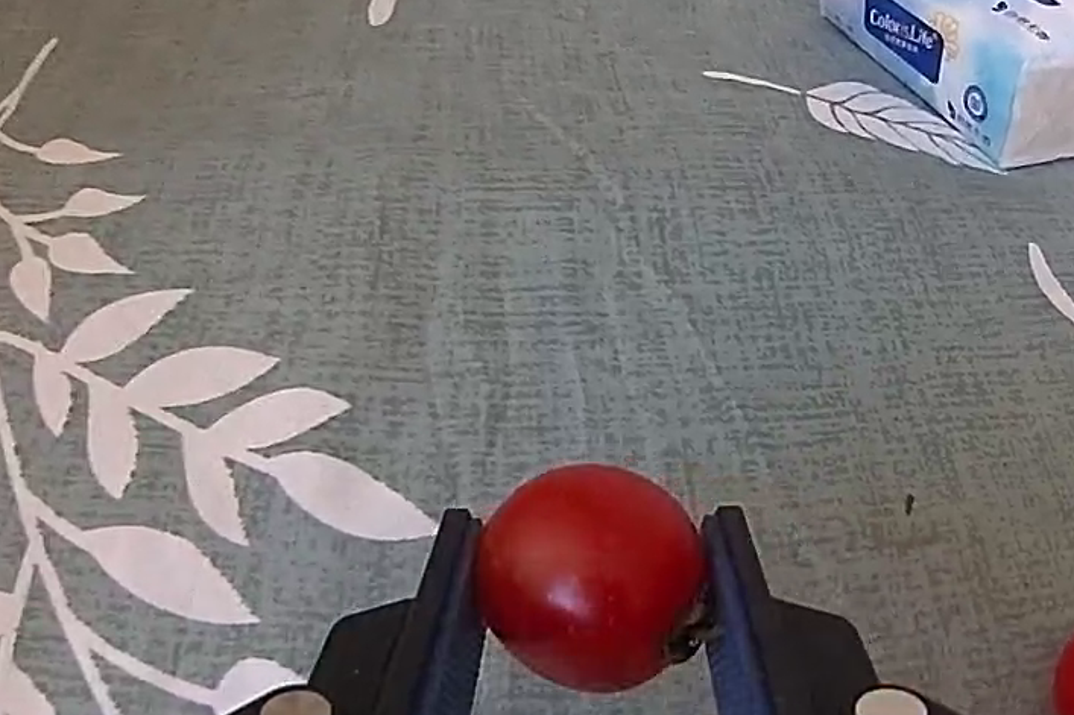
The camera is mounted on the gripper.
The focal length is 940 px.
Compared with panning right, does panning the camera left carry more or less chance of the tissue box near x=944, y=11 blocking the middle of the view?
a) more
b) less
b

Comparing the small red tomato near x=588, y=566 with the tissue box near x=944, y=11, is it an error to call the small red tomato near x=588, y=566 the larger one?
a) yes
b) no
a

If this photo were rotated 180 degrees, would the tissue box near x=944, y=11 end up left of centre?
a) yes
b) no
a

